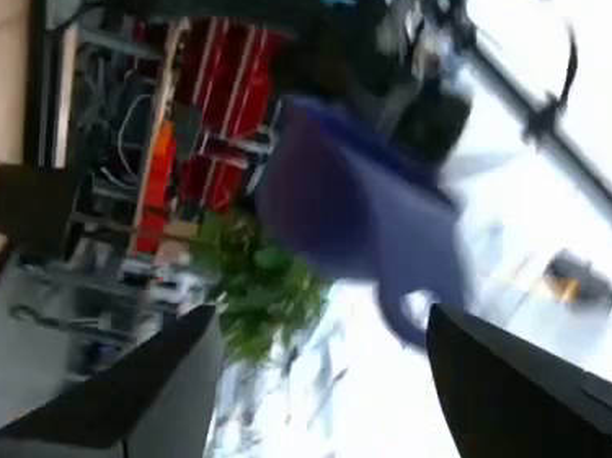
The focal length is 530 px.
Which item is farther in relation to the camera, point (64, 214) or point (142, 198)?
point (142, 198)

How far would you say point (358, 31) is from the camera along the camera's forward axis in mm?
286

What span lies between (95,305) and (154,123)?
158.0cm

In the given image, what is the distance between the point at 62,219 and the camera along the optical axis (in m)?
0.549

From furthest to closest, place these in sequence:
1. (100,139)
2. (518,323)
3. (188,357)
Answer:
1. (100,139)
2. (518,323)
3. (188,357)

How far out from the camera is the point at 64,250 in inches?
22.64

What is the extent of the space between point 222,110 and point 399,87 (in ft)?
13.004

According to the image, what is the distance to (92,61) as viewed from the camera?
3.618 meters

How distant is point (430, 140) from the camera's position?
0.325m

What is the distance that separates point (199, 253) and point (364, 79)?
35.4 cm

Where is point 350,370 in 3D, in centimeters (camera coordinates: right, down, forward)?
(37.1, 122.4, 457.8)

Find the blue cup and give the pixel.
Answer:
(358, 201)

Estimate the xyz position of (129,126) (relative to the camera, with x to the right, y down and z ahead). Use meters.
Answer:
(-1.172, -0.681, 3.442)

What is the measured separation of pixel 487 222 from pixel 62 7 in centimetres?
328.5

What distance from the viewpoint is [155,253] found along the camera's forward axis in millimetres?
3762

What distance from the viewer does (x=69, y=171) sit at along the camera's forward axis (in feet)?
1.891

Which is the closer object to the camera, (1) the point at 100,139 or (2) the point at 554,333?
(2) the point at 554,333

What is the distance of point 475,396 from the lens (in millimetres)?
87
